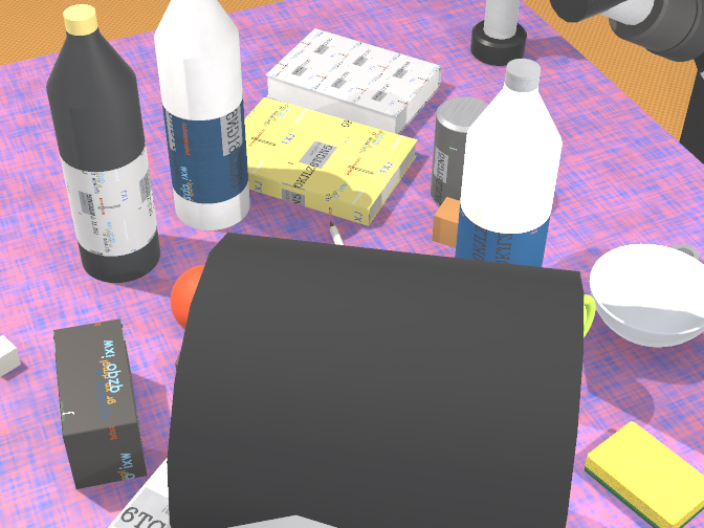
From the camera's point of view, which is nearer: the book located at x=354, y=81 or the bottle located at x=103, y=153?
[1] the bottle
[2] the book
1
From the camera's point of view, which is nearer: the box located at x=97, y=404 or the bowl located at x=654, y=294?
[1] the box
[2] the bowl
1
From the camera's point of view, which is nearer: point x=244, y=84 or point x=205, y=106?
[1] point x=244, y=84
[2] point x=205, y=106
2
